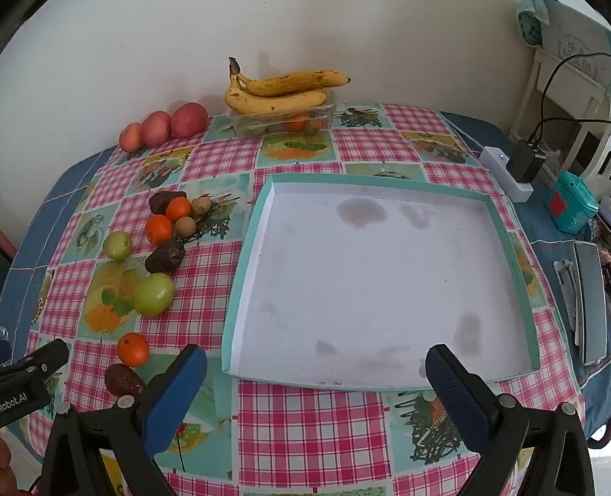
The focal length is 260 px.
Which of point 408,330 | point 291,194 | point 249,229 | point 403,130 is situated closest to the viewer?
point 408,330

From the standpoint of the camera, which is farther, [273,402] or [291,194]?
[291,194]

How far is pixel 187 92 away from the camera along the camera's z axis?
47.1cm

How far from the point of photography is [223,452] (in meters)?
0.158

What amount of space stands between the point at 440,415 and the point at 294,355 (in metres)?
0.144

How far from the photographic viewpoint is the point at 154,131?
0.436 metres

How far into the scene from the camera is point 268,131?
423mm

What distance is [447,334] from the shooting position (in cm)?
20.8

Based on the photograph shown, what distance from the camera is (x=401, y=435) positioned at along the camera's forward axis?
159mm

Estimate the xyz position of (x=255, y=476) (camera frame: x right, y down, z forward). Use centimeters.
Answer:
(-4.3, 18.2, 14.3)

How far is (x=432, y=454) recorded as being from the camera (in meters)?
0.142

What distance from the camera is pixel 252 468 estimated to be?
0.489 ft

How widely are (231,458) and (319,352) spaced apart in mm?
127

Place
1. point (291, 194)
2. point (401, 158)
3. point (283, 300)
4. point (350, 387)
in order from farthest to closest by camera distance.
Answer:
point (401, 158), point (291, 194), point (283, 300), point (350, 387)

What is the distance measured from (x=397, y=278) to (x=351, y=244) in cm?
6.1

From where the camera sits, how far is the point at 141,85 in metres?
0.430

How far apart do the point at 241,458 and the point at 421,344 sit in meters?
0.189

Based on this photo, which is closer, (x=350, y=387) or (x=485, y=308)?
(x=350, y=387)

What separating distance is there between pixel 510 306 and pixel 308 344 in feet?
0.749

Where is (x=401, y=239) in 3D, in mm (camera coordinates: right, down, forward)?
(107, -11, 276)

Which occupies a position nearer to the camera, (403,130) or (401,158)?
(401,158)

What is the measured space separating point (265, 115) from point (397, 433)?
446mm

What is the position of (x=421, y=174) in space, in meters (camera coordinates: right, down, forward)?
(0.167, -0.110, 0.338)
